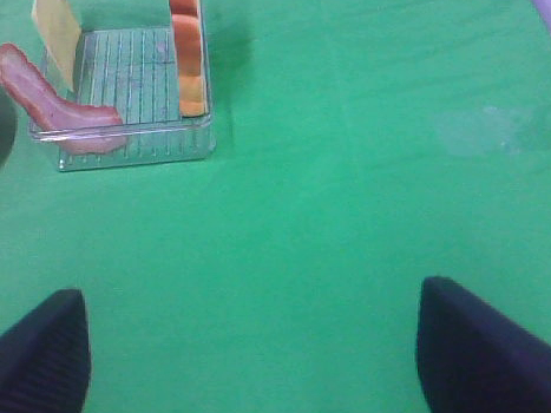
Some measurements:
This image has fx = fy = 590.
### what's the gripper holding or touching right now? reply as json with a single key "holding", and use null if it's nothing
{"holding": null}

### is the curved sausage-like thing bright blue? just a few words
no, it's pinkish-red

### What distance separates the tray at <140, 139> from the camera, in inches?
~17.4 in

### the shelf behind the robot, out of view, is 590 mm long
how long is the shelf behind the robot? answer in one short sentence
the shelf is 590 mm long.

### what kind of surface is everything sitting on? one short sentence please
it's a plain, smooth green surface.

